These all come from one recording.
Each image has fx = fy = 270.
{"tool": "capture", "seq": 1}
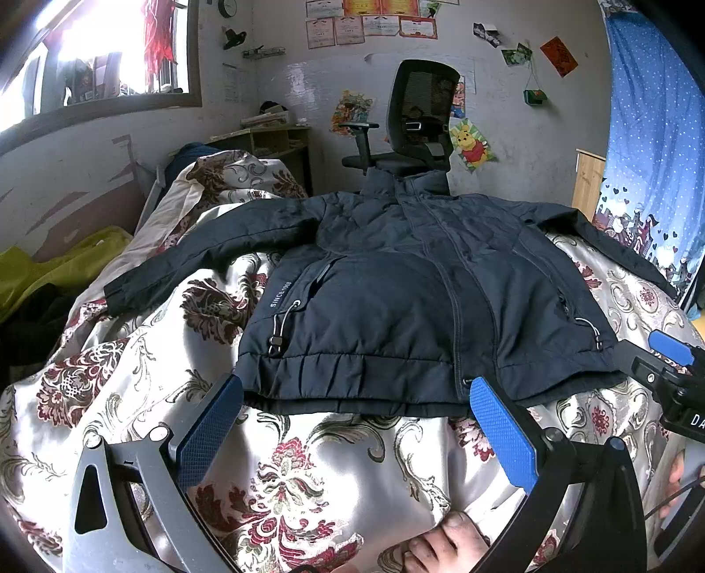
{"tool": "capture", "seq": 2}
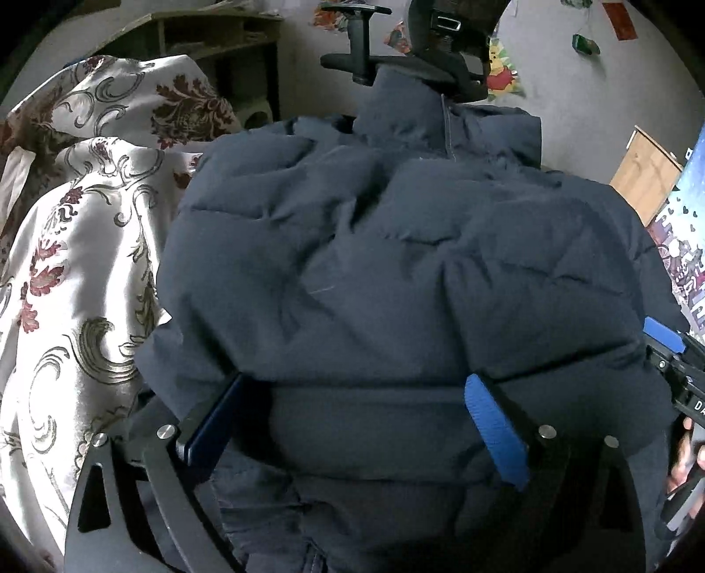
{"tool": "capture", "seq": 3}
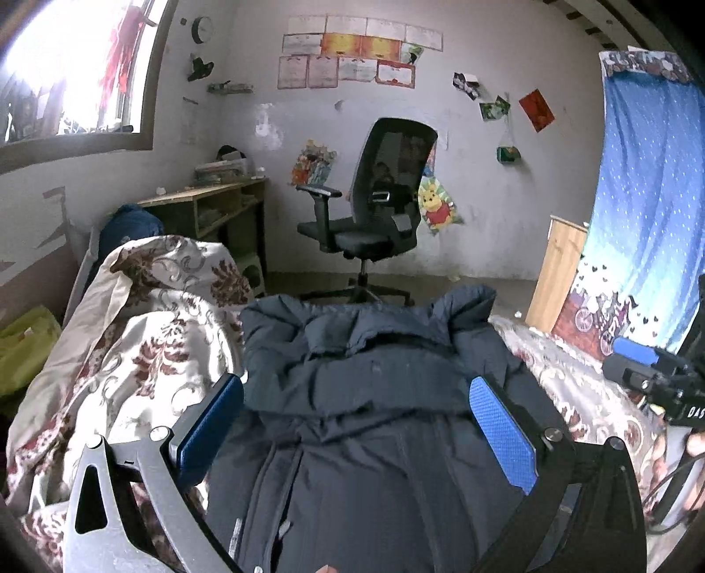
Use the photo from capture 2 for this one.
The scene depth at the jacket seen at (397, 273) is 108 mm.
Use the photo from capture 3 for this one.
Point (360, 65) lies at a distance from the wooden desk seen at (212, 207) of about 1456 mm.
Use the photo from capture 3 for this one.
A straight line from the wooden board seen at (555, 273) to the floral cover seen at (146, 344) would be 1794 mm long.
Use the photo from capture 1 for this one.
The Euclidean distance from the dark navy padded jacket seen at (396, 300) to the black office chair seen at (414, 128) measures 1077 mm.
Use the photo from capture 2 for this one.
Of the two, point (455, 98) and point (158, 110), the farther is point (455, 98).
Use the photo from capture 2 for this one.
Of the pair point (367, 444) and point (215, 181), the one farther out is point (215, 181).
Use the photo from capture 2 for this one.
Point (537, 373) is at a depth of 101 mm.
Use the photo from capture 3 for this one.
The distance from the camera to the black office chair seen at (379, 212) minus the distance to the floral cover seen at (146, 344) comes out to 640 mm.
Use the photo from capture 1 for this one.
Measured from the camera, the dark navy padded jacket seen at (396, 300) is 259 mm away.
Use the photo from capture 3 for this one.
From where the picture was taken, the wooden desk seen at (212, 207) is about 922 mm away.
